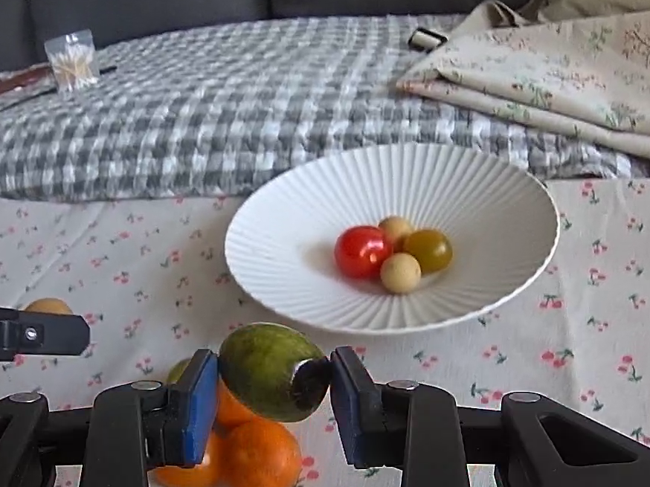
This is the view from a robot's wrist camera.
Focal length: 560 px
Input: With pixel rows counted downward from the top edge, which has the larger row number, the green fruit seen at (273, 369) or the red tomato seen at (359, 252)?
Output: the green fruit
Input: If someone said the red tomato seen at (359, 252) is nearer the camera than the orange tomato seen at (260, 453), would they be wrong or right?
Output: wrong
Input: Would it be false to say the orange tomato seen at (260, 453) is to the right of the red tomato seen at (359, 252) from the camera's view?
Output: yes
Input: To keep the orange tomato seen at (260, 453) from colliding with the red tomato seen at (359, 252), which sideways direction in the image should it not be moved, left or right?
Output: right
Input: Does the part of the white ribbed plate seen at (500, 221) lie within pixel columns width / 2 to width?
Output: yes
